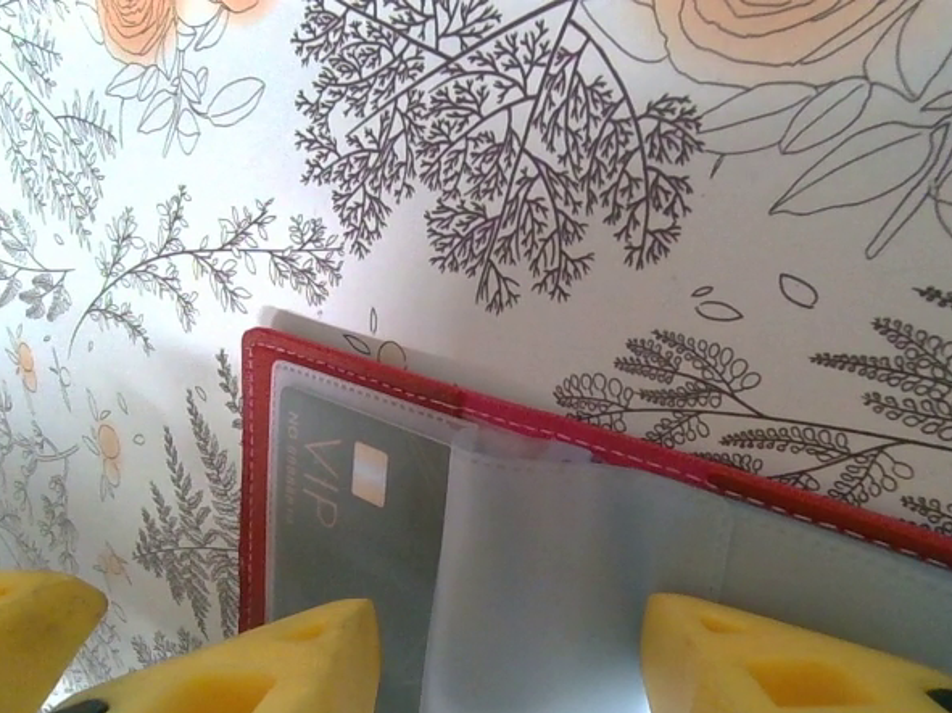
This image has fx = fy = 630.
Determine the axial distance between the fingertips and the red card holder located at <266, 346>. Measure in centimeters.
5.9
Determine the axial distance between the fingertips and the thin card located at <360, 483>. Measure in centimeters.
3.2
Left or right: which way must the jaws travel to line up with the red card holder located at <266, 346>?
left
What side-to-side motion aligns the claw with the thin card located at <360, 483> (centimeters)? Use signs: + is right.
-2.9
